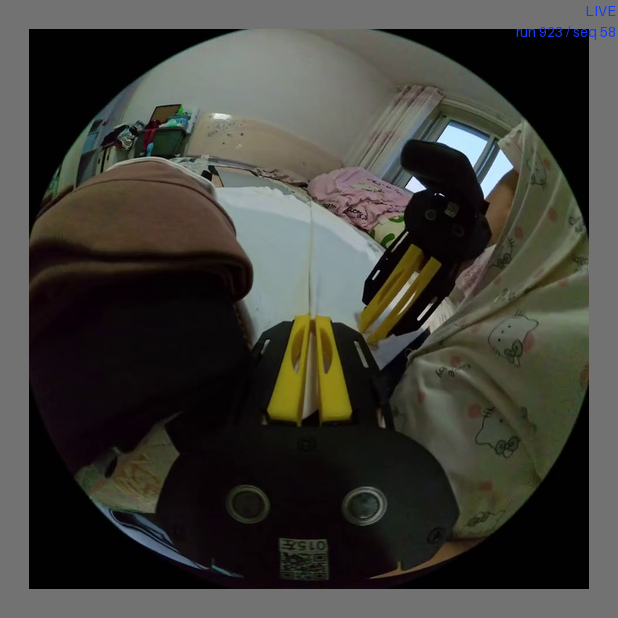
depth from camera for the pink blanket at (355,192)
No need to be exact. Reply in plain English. The estimated depth of the pink blanket at (355,192) from the camera is 4 feet.
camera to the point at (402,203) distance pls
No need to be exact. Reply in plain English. In camera coordinates, the point at (402,203) has a depth of 4 feet.
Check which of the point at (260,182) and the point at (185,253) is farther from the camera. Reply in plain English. Of the point at (260,182) and the point at (185,253), the more remote from the camera is the point at (260,182).
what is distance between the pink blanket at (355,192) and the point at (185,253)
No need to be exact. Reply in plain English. Going straight from the pink blanket at (355,192) to the point at (185,253) covers 5 feet.
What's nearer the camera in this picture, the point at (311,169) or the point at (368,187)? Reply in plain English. Looking at the point at (311,169) and the point at (368,187), the camera sits closer to the point at (368,187).
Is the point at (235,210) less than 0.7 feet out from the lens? No
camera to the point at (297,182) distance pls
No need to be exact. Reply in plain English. Seen from the camera, the point at (297,182) lies at a depth of 6 feet.
